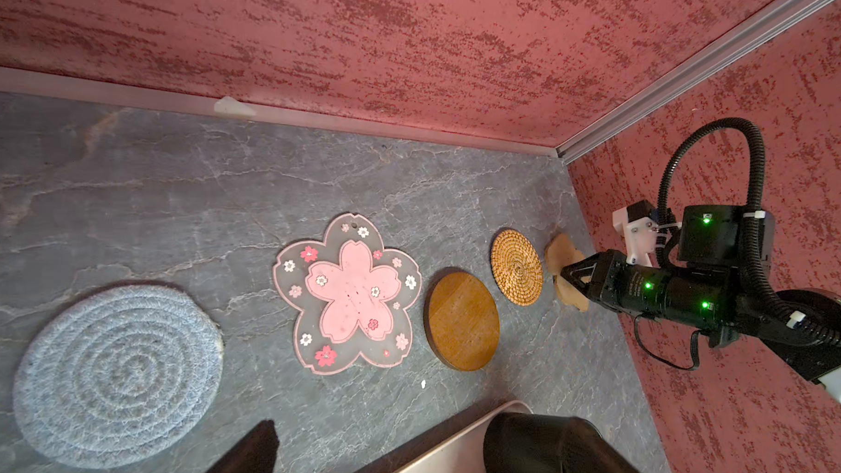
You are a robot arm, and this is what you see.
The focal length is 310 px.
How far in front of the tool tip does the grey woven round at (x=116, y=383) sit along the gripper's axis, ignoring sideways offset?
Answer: 8.5 centimetres
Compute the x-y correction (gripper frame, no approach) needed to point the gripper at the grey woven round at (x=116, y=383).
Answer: Left: 19.9 centimetres / down: 7.2 centimetres
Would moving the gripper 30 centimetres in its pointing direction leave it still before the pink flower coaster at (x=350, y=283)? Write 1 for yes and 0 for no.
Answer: 0
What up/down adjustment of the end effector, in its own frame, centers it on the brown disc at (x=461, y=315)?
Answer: Down: 13.5 centimetres
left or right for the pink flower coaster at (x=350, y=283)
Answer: Left
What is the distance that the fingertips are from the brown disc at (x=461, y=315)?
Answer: 27.8 centimetres
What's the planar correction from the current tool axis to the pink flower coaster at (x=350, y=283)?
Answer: Left: 6.9 centimetres / down: 7.5 centimetres
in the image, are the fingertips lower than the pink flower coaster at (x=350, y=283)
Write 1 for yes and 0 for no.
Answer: 1
